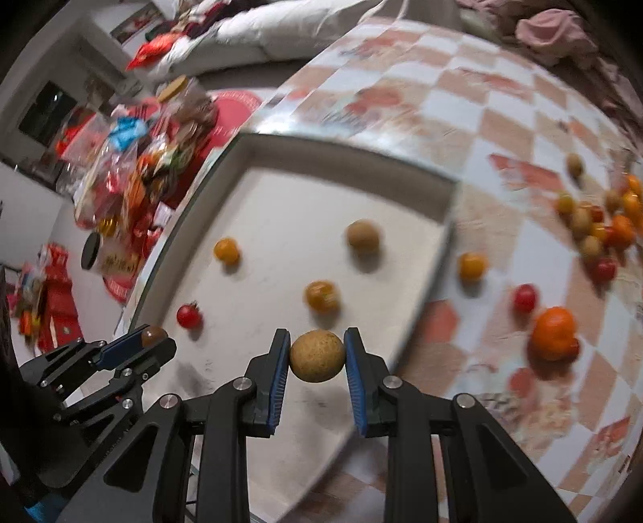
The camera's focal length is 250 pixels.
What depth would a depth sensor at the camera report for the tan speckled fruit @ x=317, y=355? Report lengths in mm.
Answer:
about 101 millimetres
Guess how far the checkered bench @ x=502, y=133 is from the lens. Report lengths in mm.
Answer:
about 167 millimetres
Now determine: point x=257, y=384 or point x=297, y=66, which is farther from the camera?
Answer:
point x=297, y=66
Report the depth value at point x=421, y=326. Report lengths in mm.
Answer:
about 157 millimetres
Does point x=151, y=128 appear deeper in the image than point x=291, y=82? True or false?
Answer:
true
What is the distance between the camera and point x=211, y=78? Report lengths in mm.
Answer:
about 1375 millimetres
